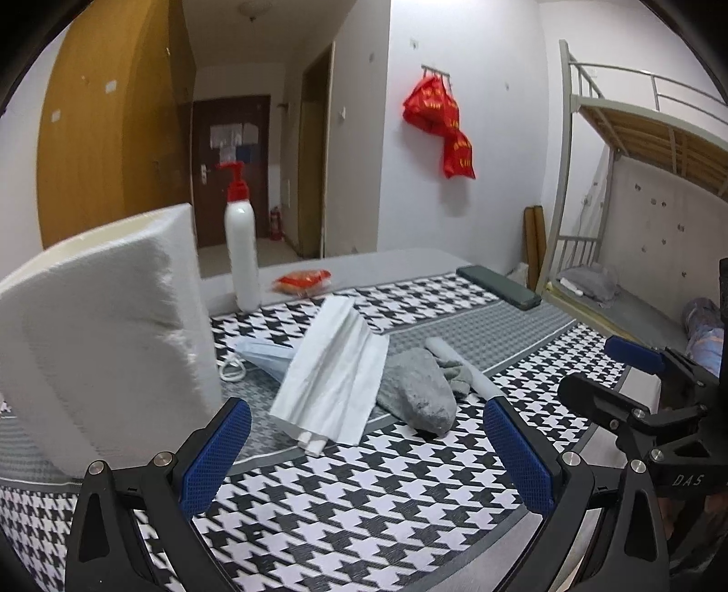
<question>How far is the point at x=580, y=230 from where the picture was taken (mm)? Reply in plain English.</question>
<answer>1673 mm.</answer>
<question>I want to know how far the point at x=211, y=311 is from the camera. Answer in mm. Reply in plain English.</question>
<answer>Estimated at 355 mm.</answer>
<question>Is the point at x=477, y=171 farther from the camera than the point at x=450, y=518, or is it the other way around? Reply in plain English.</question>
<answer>The point at x=477, y=171 is the farther one.</answer>
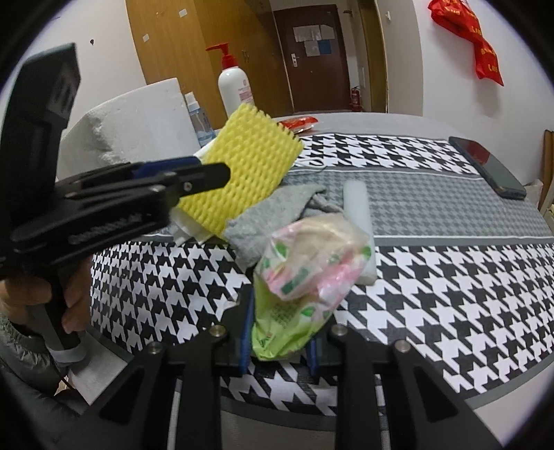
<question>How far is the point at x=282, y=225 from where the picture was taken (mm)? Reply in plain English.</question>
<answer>149 mm.</answer>
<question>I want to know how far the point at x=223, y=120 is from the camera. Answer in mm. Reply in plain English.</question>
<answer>Estimated at 1291 mm.</answer>
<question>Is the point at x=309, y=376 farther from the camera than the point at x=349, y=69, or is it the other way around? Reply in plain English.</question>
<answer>The point at x=349, y=69 is the farther one.</answer>
